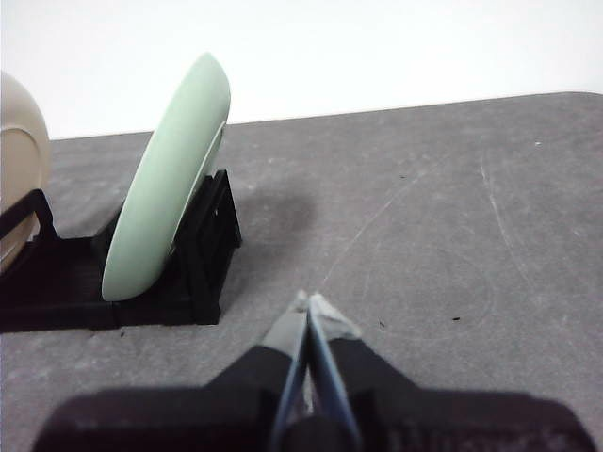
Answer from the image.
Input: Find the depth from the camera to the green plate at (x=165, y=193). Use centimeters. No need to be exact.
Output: 25 cm
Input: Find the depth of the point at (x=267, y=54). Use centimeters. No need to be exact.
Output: 71 cm
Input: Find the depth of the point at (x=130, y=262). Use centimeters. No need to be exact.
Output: 26 cm
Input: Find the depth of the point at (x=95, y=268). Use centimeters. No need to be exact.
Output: 40 cm
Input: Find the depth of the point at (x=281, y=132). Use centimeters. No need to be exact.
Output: 70 cm
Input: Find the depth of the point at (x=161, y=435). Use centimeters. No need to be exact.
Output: 5 cm
